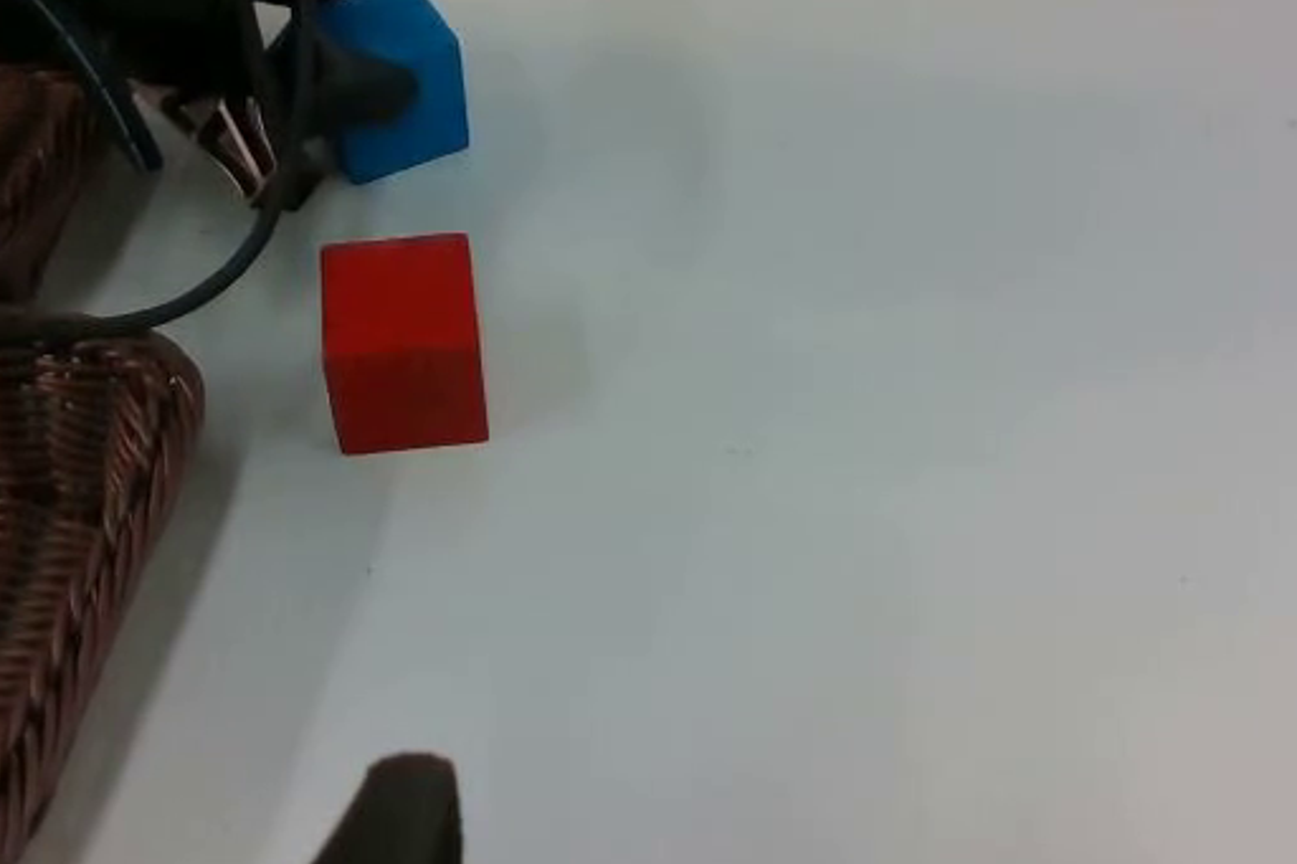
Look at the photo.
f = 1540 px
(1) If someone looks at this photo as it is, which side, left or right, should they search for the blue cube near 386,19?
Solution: left
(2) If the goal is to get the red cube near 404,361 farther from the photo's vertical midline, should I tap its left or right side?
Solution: right
